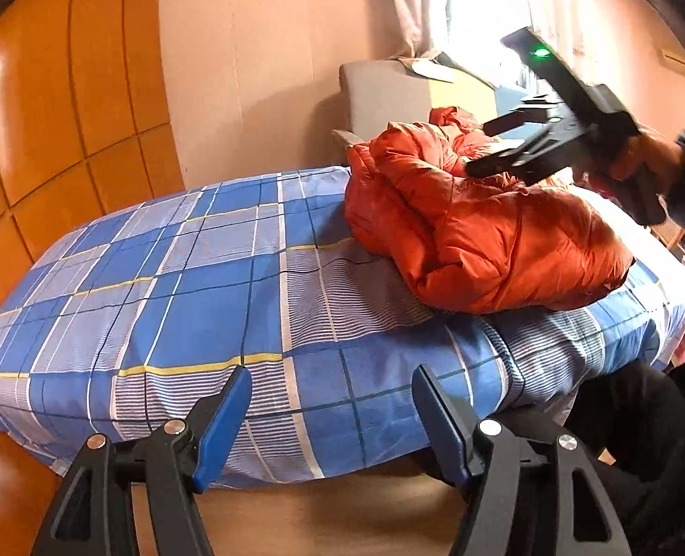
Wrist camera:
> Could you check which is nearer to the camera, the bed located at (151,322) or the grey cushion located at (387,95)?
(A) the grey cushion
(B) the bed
B
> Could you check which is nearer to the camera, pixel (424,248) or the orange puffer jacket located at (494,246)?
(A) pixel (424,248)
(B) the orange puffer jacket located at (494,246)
B
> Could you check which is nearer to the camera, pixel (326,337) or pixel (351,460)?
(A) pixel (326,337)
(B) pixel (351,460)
B
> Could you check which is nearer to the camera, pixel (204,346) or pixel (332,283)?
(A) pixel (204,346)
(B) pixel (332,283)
A
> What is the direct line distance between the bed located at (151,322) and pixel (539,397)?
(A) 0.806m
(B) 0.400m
B
